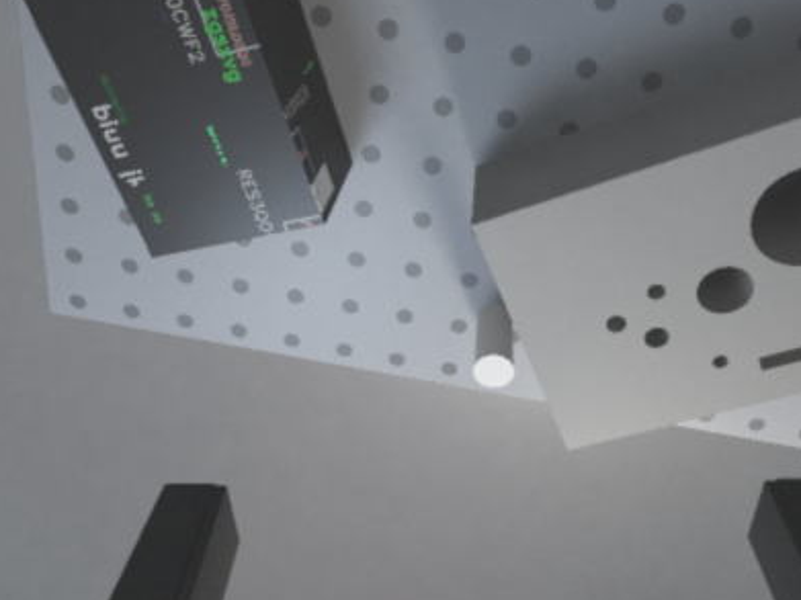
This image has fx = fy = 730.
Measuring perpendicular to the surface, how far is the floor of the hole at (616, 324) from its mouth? 0.9 centimeters
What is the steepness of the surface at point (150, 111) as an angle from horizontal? 0 deg
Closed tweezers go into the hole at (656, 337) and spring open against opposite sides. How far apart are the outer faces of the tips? 1.3 centimeters
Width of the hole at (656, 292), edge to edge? 0.9 centimeters
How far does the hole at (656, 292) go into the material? 0.8 centimeters
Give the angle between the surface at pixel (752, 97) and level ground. 90 deg
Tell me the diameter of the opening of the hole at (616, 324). 1.1 centimeters
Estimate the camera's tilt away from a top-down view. 34 deg
